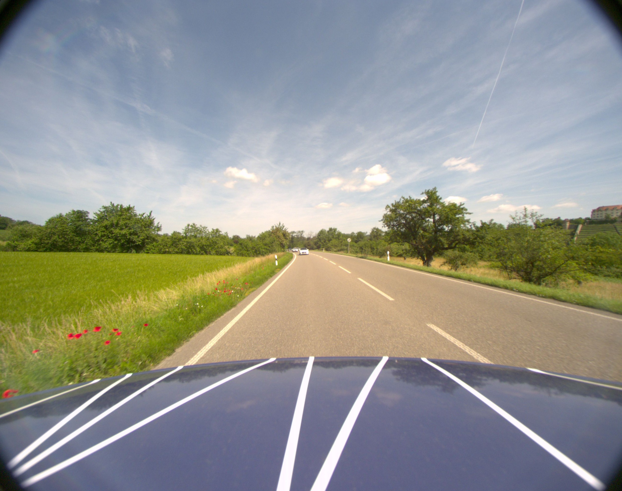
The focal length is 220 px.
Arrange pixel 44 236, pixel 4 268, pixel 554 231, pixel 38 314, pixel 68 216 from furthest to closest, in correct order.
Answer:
1. pixel 68 216
2. pixel 44 236
3. pixel 4 268
4. pixel 554 231
5. pixel 38 314

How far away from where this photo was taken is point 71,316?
23.8ft

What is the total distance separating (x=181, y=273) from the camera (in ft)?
55.3

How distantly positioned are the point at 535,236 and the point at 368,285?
12.1m

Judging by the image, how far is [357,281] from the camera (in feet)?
31.9

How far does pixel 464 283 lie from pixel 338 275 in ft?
18.7

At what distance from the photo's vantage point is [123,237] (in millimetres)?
37413

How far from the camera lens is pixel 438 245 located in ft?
65.2

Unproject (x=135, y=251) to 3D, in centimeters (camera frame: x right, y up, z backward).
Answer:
(-3174, -70, -3935)

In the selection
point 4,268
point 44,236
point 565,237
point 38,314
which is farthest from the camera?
point 44,236

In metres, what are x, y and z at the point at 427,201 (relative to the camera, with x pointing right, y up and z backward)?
(11.21, 4.53, -21.31)

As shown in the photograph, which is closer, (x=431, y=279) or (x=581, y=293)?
(x=431, y=279)

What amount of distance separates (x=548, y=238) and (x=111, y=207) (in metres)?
55.4

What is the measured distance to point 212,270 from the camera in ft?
64.0

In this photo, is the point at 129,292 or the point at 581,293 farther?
the point at 581,293

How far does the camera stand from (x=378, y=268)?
48.0 ft

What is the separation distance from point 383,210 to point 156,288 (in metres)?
22.0

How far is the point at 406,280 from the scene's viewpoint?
9844 millimetres

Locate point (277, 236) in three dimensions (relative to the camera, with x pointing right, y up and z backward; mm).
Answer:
(-9319, 2898, -58113)

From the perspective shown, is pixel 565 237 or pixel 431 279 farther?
pixel 565 237

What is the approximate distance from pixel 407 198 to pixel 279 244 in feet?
123

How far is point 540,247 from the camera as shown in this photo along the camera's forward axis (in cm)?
1220

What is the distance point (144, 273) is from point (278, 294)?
1414cm
